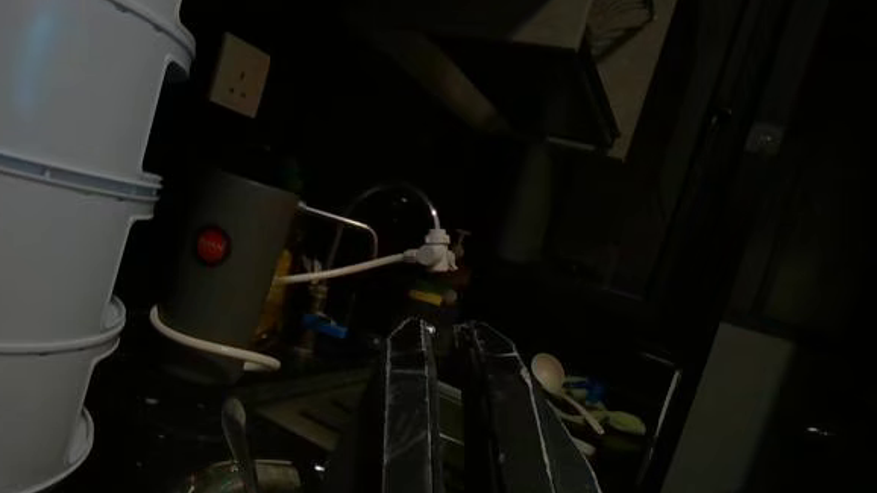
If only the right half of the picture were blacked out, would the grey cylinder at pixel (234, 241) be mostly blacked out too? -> no
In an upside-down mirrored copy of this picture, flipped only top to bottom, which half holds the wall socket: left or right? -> left
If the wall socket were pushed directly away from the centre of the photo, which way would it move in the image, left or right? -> left
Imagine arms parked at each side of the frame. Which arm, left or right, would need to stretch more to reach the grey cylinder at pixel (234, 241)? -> right
